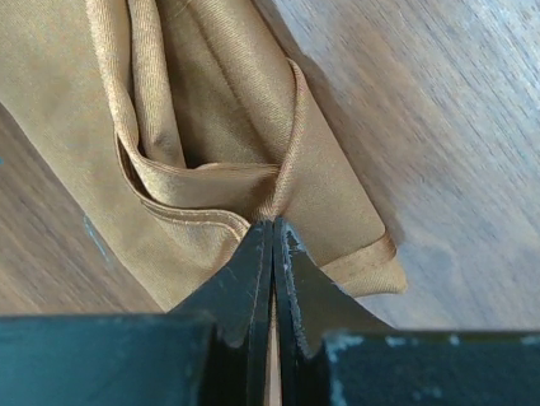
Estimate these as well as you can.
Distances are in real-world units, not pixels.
point-to-point distance the point at (x=445, y=259)–the point at (x=120, y=19) ... 13.2 centimetres
the point at (x=179, y=13) ↔ the point at (x=306, y=320) distance ... 11.1 centimetres
the point at (x=10, y=166) distance from lens ... 19.5 centimetres
spatial distance the point at (x=10, y=166) to the point at (x=109, y=134) ... 5.2 centimetres
the point at (x=445, y=259) compared to the point at (x=120, y=19), nearer ... The point at (x=120, y=19)
distance from camera to the point at (x=411, y=225) ... 17.2 centimetres
depth reading for the point at (x=306, y=320) ... 7.8 centimetres
